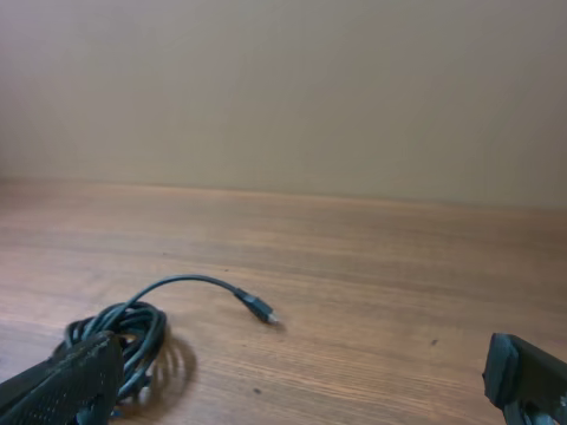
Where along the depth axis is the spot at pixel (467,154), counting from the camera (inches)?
21.6 in
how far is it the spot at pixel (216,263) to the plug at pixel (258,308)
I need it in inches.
5.2 in
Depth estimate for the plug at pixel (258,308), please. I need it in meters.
0.375 m
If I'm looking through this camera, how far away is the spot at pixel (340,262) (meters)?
0.466 m
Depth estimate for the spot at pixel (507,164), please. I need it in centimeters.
53.5 cm
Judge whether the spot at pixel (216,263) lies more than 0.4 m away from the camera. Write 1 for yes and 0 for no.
1
